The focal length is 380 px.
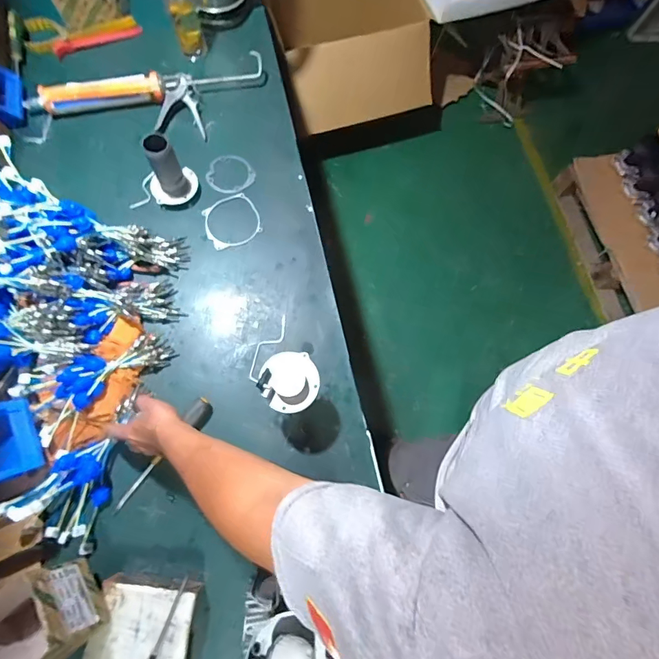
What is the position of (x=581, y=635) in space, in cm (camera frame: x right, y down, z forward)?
(7.1, 8.6, 10.9)

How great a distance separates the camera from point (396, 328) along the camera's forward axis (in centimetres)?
155.9

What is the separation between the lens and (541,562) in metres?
0.132

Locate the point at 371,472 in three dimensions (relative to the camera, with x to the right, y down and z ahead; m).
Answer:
(0.076, 0.256, 0.690)

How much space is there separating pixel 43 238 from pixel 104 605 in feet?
1.911

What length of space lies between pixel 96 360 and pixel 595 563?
28.43 inches

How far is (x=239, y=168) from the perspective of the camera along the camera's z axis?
0.861 meters

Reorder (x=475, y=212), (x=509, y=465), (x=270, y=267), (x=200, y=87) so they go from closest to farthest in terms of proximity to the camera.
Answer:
1. (x=509, y=465)
2. (x=270, y=267)
3. (x=200, y=87)
4. (x=475, y=212)

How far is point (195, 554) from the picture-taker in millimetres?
634

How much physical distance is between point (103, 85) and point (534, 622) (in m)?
1.125

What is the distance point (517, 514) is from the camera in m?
0.163

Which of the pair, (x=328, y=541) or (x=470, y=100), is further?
(x=470, y=100)

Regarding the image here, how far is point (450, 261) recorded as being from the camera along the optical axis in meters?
1.643

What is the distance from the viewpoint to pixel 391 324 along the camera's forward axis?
1.563 m

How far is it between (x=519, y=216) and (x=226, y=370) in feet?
5.225

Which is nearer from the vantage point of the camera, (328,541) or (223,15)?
(328,541)

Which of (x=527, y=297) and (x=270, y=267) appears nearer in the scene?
(x=270, y=267)

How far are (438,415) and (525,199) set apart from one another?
110.1 cm

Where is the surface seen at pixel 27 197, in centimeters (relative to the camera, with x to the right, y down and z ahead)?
(-54.2, -23.8, 68.7)

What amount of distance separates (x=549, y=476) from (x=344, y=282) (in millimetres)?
1428

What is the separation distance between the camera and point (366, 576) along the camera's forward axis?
0.608ft

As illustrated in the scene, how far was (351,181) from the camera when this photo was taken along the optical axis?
1720 millimetres

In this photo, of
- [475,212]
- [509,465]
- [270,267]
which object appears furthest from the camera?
[475,212]
